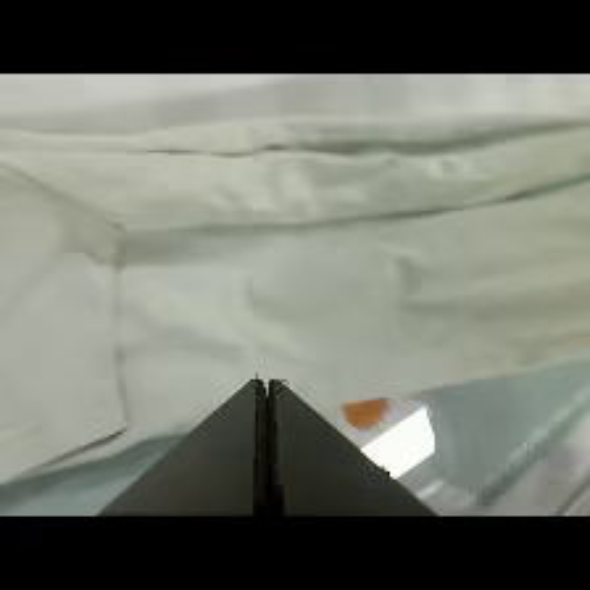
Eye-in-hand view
The point at (212, 372) vs the point at (543, 175): is the first one farther from the camera? Reply YES or NO. Answer: NO
The point at (272, 217) vs the point at (104, 154): is the first one farther from the camera? Reply YES or NO. Answer: YES
Depth estimate for the point at (175, 262), please. Answer in a sentence. Answer: Seen from the camera, the point at (175, 262) lies at a depth of 336 mm.
camera to the point at (177, 111) distance pls
Answer in a sentence. Answer: Relative to the camera, the point at (177, 111) sits at a depth of 341 mm.
From where this photo was taken, how far away is the point at (90, 125)? Answer in a sentence. Answer: Relative to the camera, the point at (90, 125) sits at a depth of 313 mm.
In three-dimensional space, how far apart are the point at (543, 175) and the point at (272, 217)? Answer in a sentence. Answer: The straight-line distance between the point at (543, 175) and the point at (272, 217) is 273 mm.
